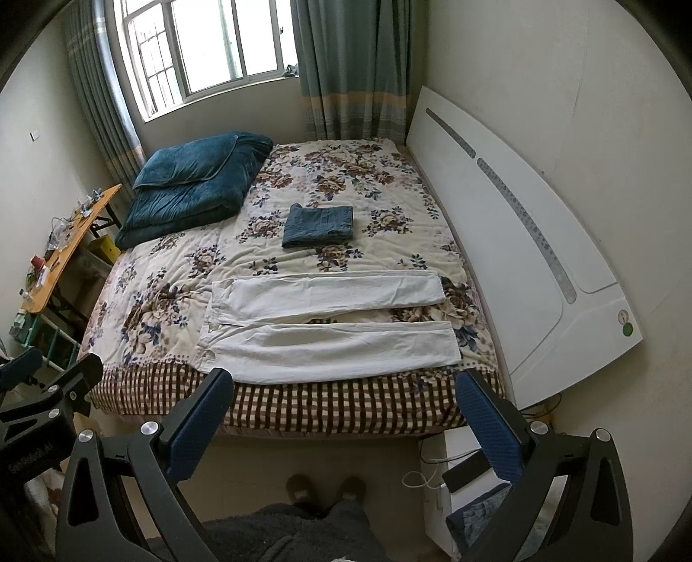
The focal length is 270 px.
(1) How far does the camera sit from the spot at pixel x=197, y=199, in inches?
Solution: 44.5 in
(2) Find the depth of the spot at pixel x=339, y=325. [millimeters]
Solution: 824 mm
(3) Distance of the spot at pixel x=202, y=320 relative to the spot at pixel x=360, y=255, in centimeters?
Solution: 63.6 cm
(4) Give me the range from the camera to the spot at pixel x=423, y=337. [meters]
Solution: 0.783 m
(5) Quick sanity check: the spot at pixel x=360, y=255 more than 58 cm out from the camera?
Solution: yes
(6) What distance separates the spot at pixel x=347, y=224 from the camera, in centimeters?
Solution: 107.1 cm
